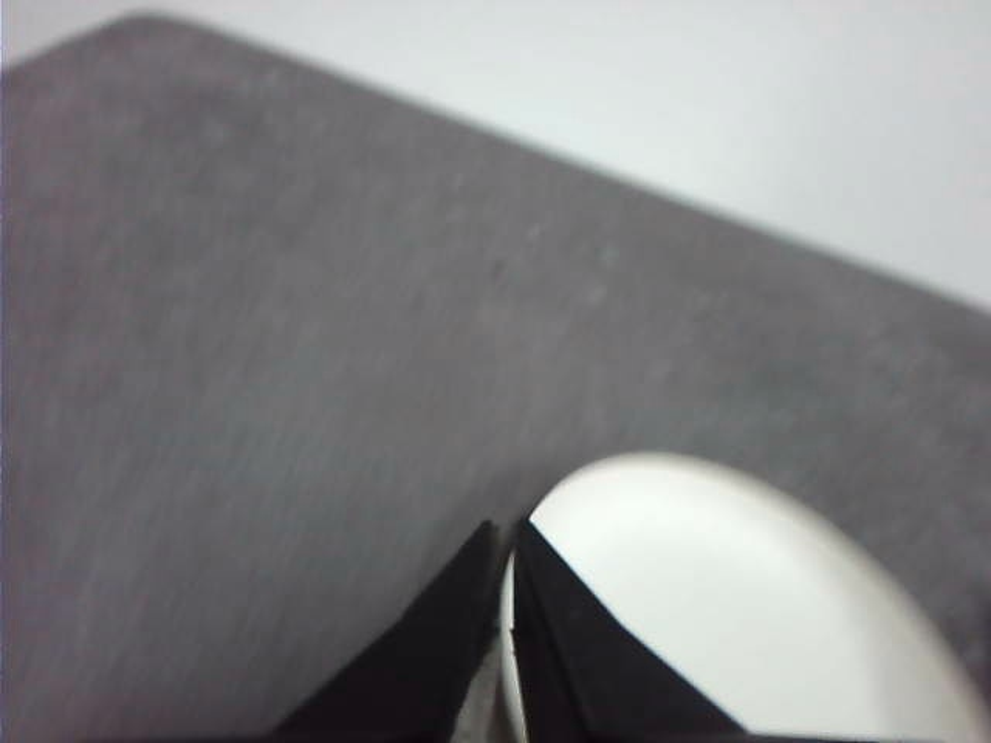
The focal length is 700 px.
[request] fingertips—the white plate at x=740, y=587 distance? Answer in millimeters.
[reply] 236 millimeters.
